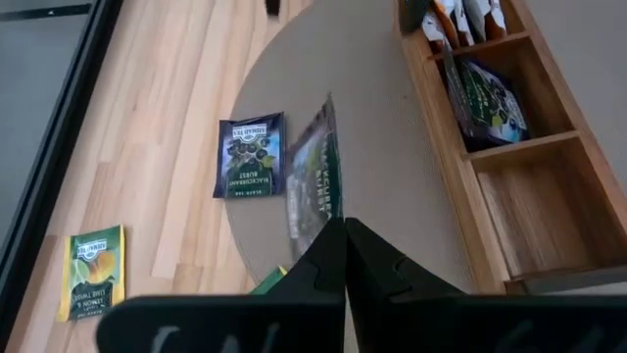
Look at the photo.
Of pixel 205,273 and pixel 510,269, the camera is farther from pixel 205,273.
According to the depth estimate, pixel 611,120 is 0.23 m from the camera.
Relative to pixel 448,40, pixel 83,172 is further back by 0.11 m.
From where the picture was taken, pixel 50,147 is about 0.32 m away.
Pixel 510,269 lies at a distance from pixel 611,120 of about 0.14 m.
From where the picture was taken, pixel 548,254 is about 0.21 m away.
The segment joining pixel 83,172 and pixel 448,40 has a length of 0.36 m.
